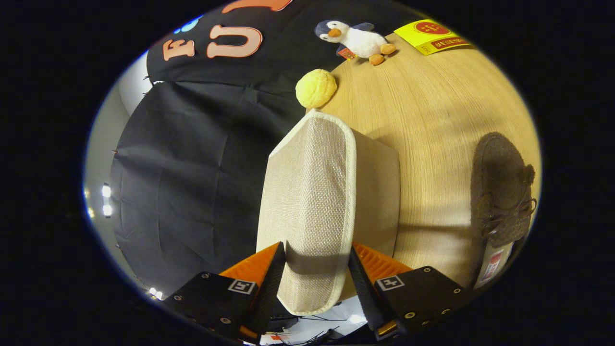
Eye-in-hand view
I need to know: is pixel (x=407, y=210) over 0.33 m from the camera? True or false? false
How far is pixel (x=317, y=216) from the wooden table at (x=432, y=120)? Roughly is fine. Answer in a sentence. I get 0.24 m.
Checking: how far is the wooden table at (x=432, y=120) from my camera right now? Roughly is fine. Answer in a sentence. It's about 0.18 m away.
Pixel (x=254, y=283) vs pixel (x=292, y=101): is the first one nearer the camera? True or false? true
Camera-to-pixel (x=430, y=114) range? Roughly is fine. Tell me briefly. Roughly 0.18 m from the viewpoint.
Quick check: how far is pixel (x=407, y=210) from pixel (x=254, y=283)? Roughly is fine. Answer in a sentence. It comes to 0.22 m.
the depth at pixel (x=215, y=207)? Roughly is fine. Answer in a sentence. Pixel (x=215, y=207) sits about 0.76 m away.
